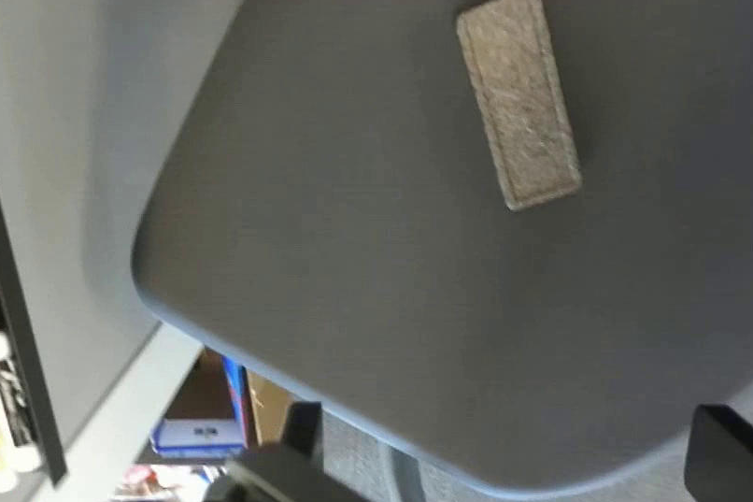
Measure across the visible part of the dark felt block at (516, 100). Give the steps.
True span ≈ 5.2 cm
Opposite edges: (480, 111), (561, 88)
Apparent span = √((561 − 480)² + (111 − 88)²) = 84 px
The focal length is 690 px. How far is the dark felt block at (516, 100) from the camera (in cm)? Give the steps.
Depth = focal length × true span ÷ apparent span = 690 × 5.2 ÷ 84 = 42.7 cm
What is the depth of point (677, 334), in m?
0.514
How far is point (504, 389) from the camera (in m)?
0.547
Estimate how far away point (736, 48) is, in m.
0.423
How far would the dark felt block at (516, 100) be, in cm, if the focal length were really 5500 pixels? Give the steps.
Depth = focal length × true span ÷ apparent span = 5500 × 5.2 ÷ 84 = 340.5 cm
